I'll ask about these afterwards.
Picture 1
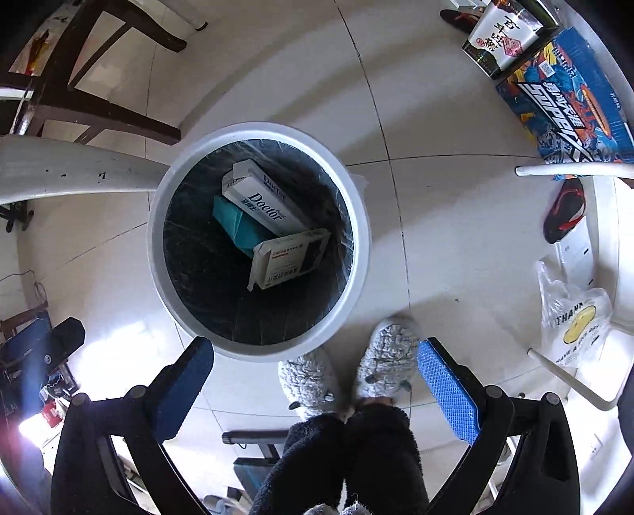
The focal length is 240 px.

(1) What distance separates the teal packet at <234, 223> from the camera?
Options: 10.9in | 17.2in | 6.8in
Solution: 10.9in
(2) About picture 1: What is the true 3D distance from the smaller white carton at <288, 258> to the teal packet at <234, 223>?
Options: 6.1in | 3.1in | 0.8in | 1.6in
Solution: 3.1in
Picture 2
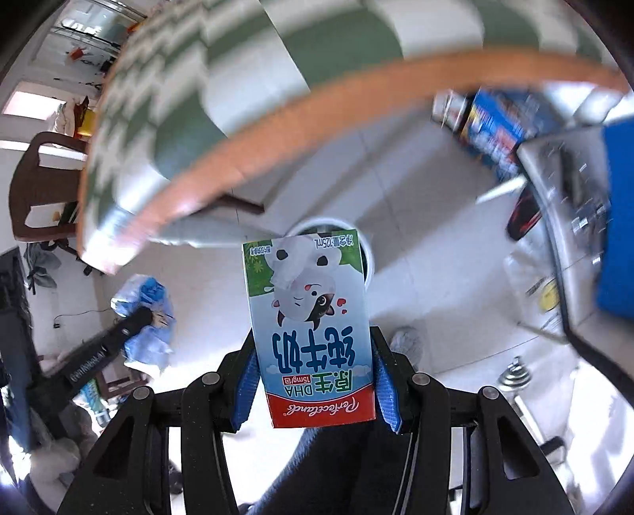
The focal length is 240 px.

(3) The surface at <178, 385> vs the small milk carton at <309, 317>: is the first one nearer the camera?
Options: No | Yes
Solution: No
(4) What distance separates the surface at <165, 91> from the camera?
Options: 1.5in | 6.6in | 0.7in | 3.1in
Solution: 6.6in
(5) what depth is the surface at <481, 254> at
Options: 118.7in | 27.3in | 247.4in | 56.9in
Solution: 27.3in
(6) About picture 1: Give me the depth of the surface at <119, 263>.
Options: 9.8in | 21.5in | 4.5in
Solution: 21.5in
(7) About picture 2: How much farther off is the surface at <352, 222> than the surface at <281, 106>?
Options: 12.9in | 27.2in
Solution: 27.2in
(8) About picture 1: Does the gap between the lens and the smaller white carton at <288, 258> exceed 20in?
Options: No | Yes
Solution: No
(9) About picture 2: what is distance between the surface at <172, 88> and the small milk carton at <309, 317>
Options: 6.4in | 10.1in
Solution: 10.1in
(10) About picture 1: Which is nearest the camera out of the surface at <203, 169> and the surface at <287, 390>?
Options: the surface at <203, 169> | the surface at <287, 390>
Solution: the surface at <203, 169>
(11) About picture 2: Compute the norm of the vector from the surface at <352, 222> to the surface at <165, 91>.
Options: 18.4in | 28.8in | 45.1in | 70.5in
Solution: 28.8in
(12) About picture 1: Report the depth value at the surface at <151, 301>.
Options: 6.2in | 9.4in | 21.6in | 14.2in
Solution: 21.6in
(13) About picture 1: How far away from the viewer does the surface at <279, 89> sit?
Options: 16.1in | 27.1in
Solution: 16.1in
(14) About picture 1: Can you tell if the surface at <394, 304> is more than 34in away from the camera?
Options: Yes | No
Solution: No
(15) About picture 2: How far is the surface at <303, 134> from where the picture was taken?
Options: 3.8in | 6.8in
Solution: 6.8in
